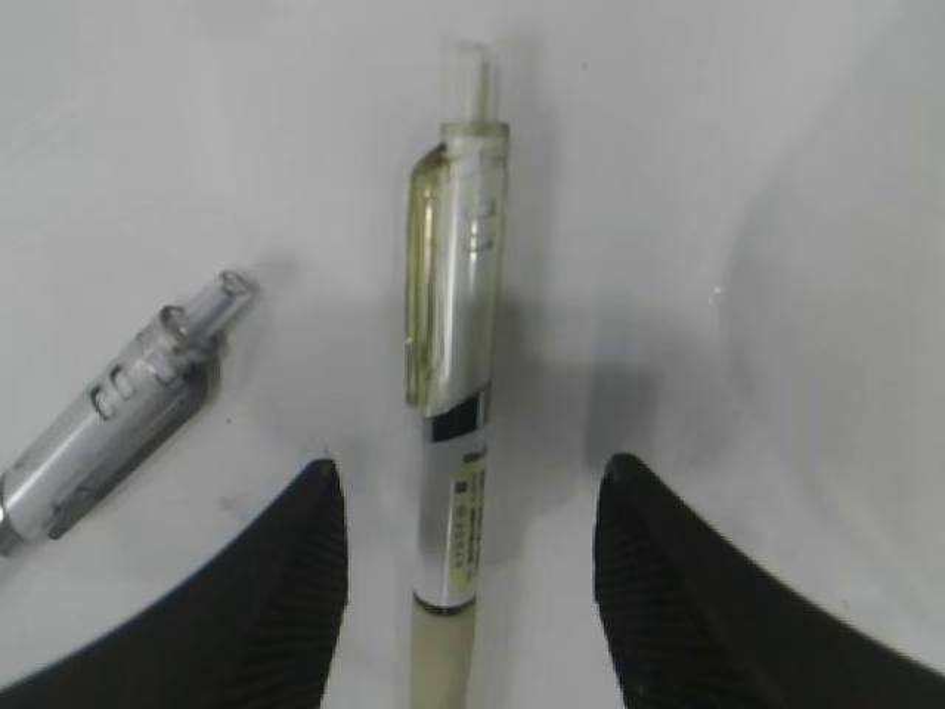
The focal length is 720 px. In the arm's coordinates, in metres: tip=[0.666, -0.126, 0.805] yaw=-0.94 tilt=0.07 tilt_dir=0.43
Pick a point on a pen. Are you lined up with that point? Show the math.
Pen: at (458, 183)
Where the gripper would land: (467, 470)
Offset right in the picture: about 0.000 m
Offset up in the picture: about 0.047 m
Picture right, in the arm's axes = (cos(yaw), sin(yaw)) = (cos(-0.94), sin(-0.94)) = (0.590, -0.808)
Picture up, in the arm's axes = (-sin(yaw), cos(yaw)) = (0.808, 0.590)
Move = offset right * picture right + offset up * picture up = 0.000 * (0.590, -0.808) + 0.047 * (0.808, 0.590) = (0.038, 0.028) m
New position = tip + move = (0.666, -0.126) + (0.038, 0.028) = (0.704, -0.098) m
Length of the move = sqrt(0.038^2 + 0.028^2) = 0.047 m
Lined up (within 0.02 m)? 0.047 >= 0.02, so no
